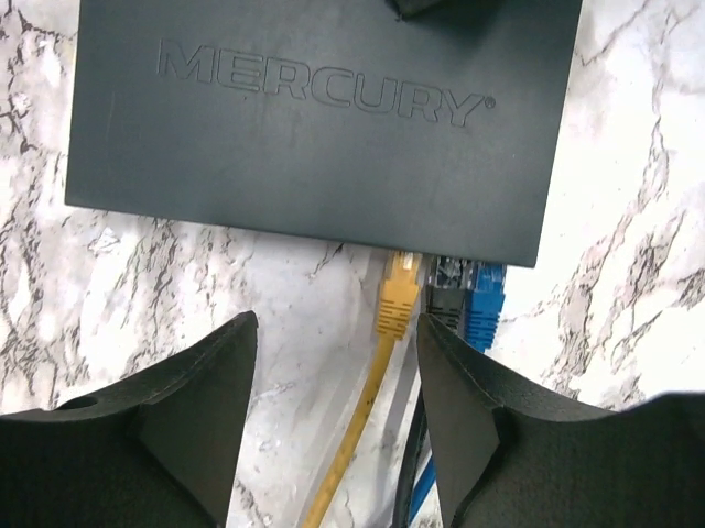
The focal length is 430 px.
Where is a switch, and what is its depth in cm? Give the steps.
Position in the image: (320, 121)
Edge pixels: (75, 74), (557, 134)
Size in the image = sqrt((557 - 75)^2 + (134 - 74)^2) = 486 px
Physical size ≈ 15.9 cm
Distance from the camera = focal length * physical size / size in the image = 430 * 15.9 / 486 = 14.1 cm
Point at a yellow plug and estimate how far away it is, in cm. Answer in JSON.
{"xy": [397, 299], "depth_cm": 16.0}
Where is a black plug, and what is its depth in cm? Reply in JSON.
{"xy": [444, 299], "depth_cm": 16.2}
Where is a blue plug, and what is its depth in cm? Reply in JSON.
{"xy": [483, 303], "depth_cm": 16.2}
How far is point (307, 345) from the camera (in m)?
0.173
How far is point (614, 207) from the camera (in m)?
0.180
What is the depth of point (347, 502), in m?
0.182
